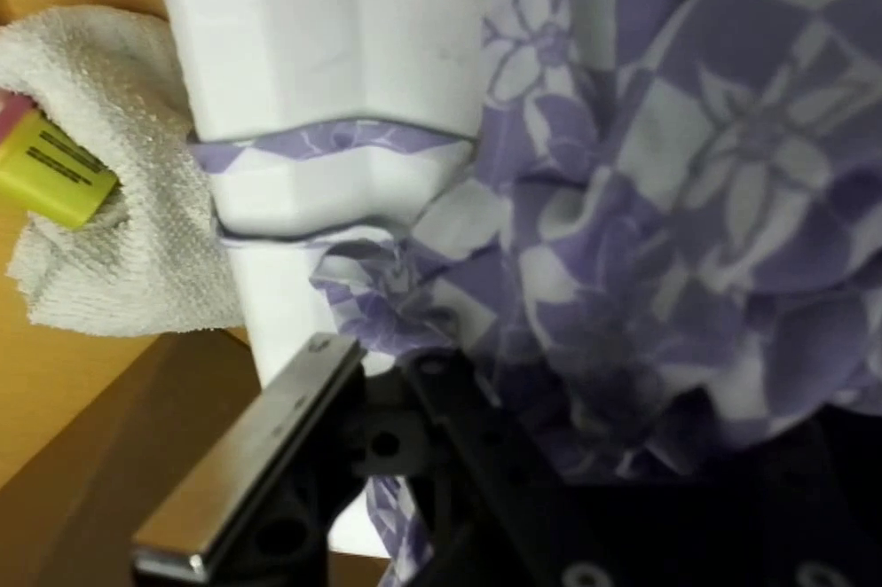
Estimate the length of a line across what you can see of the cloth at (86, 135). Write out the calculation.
True span: about 15.3 cm
Edge pixels: (56, 7), (134, 335)
Apparent span = sqrt((134 - 56)^2 + (335 - 7)^2) = 337 px
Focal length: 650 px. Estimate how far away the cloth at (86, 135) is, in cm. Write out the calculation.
Depth = focal length * true span / apparent span = 650 * 15.3 / 337 = 29.5 cm
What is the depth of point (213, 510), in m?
0.08
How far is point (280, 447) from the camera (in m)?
0.10
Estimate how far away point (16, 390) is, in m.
0.49
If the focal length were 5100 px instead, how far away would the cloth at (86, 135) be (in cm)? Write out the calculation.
Depth = focal length * true span / apparent span = 5100 * 15.3 / 337 = 231.5 cm
